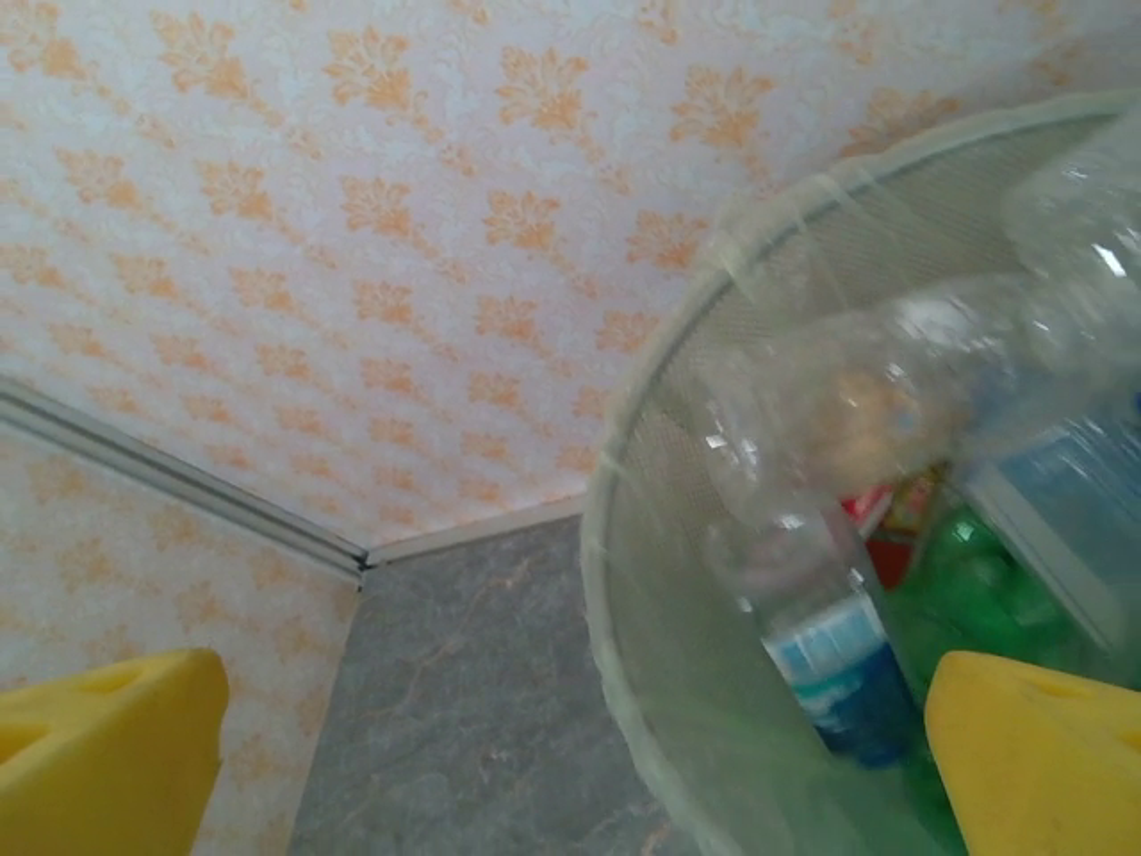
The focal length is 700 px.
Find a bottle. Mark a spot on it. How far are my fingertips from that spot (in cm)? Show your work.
Where the fingertips would meet: at (580, 684), depth ≈ 9.3 cm
Bottle: at (797, 575), depth ≈ 24.4 cm
Forward = object depth - fingertip depth = 24.4 - 9.3 = 15.1 cm
Right of the fingertips ≈ 7.7 cm
Down from the fingertips ≈ 1.9 cm
Total distance = √(forward² + right² + down²) = √(15.1² + 7.7² + 1.9²) = 17.1 cm
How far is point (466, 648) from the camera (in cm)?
70.3
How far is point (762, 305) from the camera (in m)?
0.298
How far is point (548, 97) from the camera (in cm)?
37.4
